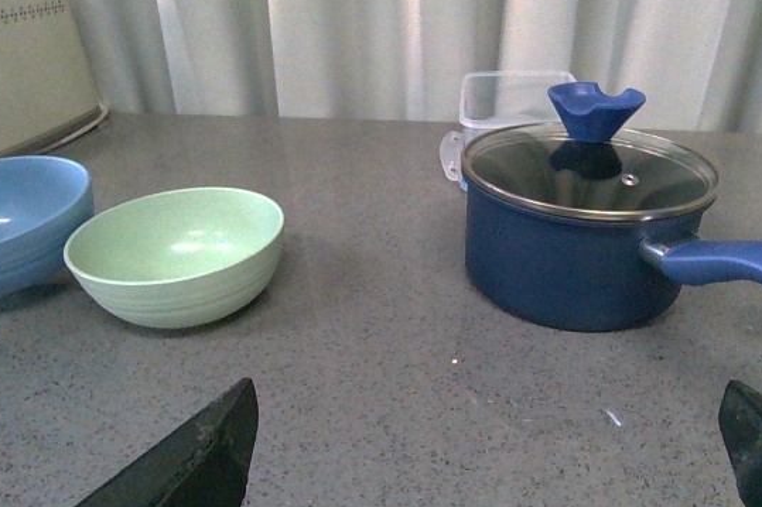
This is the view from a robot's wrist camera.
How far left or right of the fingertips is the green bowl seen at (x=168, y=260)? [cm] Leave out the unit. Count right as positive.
-20.5
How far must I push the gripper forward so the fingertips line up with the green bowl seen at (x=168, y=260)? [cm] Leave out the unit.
28.8
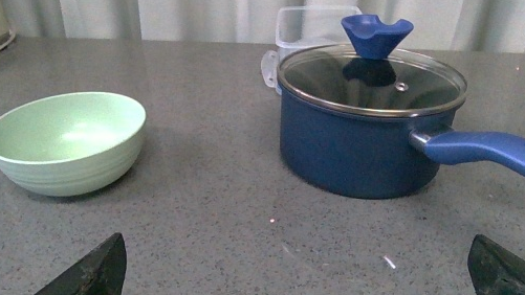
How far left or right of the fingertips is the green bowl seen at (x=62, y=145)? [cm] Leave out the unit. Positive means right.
-20.3
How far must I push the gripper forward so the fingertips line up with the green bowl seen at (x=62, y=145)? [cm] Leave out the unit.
28.9
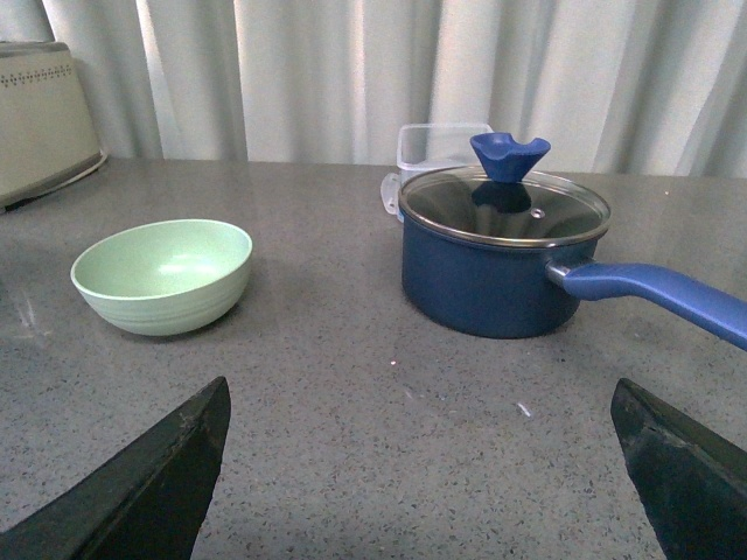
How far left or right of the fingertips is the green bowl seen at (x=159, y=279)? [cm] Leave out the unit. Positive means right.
-20.3
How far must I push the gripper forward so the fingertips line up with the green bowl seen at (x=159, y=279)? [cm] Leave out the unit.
28.9
